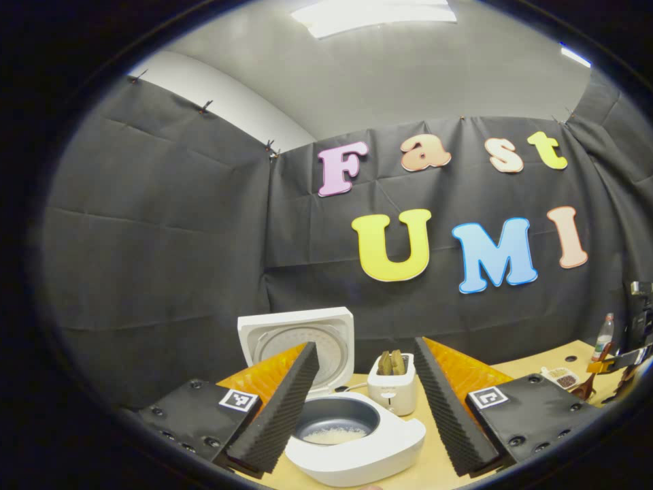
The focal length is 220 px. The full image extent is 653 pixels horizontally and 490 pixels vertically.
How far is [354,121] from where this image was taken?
2514 mm

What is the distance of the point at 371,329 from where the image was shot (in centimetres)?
84.6

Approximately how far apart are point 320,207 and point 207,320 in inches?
32.74

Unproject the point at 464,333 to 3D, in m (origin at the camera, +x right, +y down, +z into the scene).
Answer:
(0.524, 0.399, 0.659)

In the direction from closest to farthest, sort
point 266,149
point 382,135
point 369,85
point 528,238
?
point 528,238 < point 382,135 < point 266,149 < point 369,85

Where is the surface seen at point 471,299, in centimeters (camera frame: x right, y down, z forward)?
(54.5, 24.2, 67.2)

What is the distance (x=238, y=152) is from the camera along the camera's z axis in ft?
3.67

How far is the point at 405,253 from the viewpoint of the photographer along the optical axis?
0.84m

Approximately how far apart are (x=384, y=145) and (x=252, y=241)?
35.95 inches

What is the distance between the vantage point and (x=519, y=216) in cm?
60.4

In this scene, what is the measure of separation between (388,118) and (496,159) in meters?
2.14

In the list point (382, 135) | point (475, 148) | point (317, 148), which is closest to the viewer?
point (475, 148)

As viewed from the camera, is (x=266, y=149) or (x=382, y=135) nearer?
(x=382, y=135)

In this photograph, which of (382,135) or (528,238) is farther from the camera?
(382,135)

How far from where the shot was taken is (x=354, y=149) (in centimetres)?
110.1

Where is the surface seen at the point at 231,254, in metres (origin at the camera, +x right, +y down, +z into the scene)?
(-0.477, 0.054, 1.012)

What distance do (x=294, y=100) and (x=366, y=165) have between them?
2.10 metres

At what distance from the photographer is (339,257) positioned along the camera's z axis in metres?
0.98

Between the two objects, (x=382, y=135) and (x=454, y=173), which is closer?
(x=454, y=173)

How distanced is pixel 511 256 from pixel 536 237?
151 millimetres

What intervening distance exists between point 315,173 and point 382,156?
1.299 ft

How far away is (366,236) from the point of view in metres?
0.93

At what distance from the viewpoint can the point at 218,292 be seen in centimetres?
89.3
